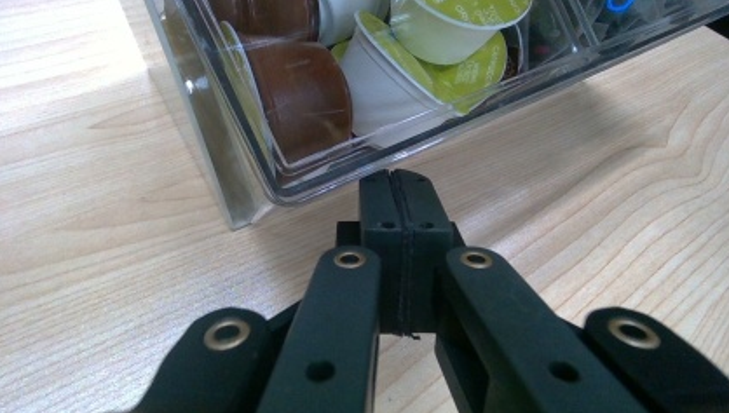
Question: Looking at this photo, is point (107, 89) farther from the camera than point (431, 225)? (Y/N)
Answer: Y

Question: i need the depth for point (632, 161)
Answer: Point (632, 161) sits about 230 mm away.

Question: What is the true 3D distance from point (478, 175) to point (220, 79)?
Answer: About 151 mm apart.

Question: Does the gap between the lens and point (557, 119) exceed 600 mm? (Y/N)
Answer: N

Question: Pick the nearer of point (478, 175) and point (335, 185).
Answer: Point (335, 185) is closest.

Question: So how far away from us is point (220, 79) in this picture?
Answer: Looks like 92 mm.

